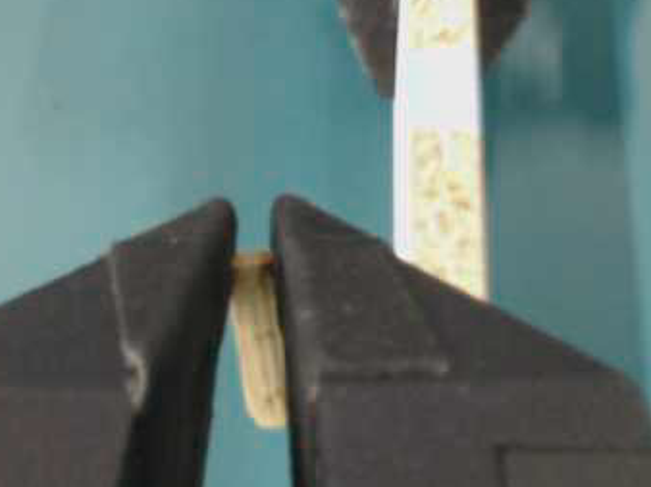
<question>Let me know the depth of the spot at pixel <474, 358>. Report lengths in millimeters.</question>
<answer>approximately 95 mm</answer>
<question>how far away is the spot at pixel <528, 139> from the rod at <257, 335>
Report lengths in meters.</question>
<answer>approximately 0.183 m</answer>
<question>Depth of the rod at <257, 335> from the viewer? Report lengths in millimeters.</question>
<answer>approximately 151 mm</answer>
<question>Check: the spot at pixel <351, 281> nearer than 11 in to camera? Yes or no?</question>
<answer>yes</answer>
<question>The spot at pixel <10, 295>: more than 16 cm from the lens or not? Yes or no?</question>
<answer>yes</answer>
